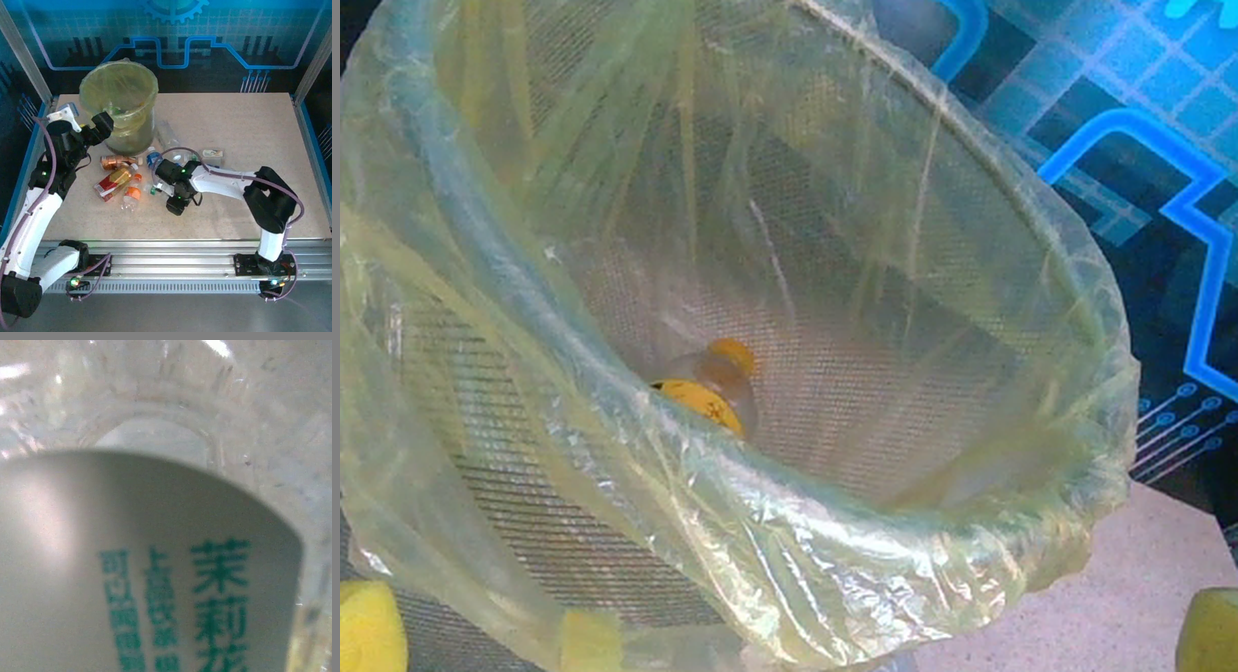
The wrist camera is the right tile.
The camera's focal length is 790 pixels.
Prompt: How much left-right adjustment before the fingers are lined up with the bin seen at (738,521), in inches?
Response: Left 0.4in

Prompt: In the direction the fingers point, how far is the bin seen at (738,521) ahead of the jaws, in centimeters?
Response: 5.8cm

